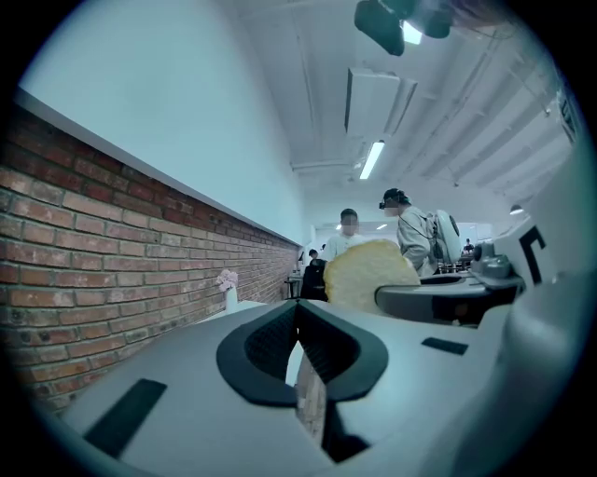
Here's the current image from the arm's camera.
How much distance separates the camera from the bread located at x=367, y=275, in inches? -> The depth is 5.7 inches.
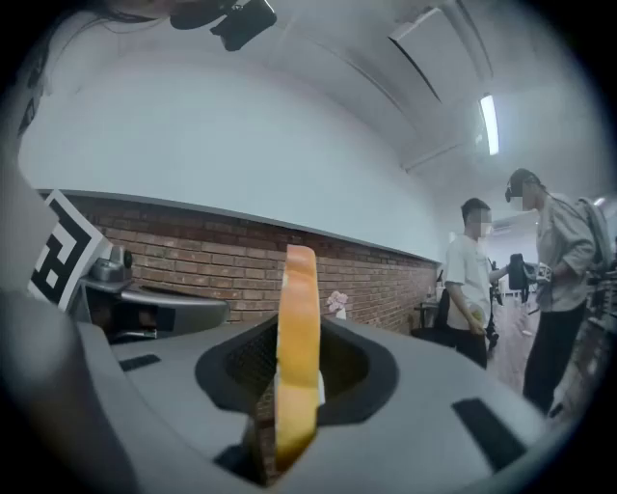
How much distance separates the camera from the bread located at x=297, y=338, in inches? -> The depth is 2.8 inches.
